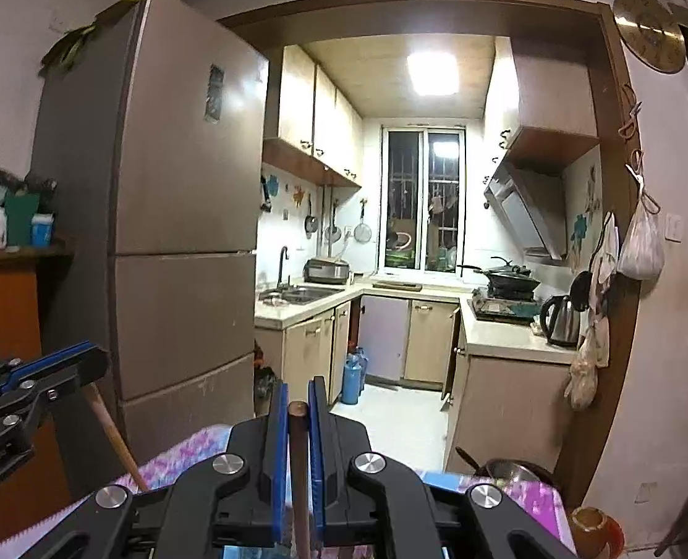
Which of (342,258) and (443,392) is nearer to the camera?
(443,392)

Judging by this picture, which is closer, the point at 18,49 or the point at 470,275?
the point at 18,49

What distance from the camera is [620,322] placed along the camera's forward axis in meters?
1.046

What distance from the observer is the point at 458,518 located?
69 millimetres

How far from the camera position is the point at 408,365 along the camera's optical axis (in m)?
2.990

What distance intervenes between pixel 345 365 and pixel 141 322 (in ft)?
6.654

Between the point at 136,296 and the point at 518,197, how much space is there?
2042 millimetres

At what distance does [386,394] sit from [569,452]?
173.1 cm

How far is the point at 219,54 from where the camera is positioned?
3.040 feet

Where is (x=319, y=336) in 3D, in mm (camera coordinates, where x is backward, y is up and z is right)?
(-2092, -314, -134)

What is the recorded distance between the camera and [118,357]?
2.436 ft

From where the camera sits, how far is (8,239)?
624mm

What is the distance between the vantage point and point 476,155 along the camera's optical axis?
3171 millimetres

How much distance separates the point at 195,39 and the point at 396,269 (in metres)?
2.884

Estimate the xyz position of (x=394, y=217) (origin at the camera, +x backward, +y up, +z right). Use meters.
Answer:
(-3.492, 0.570, 0.469)

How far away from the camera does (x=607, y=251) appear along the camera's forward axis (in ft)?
3.588

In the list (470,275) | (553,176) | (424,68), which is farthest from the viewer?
(470,275)

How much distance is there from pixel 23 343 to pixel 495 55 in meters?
2.578

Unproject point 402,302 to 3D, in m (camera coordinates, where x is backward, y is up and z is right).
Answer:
(-2.958, -0.176, 0.455)

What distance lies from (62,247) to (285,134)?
4.453ft

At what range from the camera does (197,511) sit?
60mm

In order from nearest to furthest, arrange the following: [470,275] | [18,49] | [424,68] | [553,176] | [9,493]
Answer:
[9,493]
[18,49]
[553,176]
[424,68]
[470,275]

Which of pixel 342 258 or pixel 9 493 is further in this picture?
pixel 342 258
